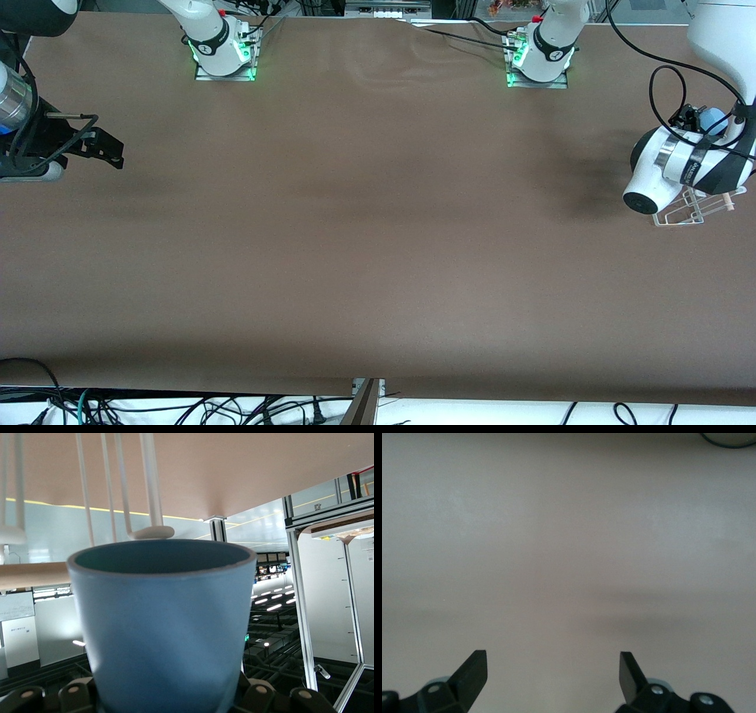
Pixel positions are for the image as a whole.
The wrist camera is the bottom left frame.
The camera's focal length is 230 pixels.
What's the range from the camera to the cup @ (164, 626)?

Roughly 7.8 centimeters.

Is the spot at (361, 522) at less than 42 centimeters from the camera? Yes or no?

No.

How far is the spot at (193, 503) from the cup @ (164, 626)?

Roughly 51.9 centimeters.

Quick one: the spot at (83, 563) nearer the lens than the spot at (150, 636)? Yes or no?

No.

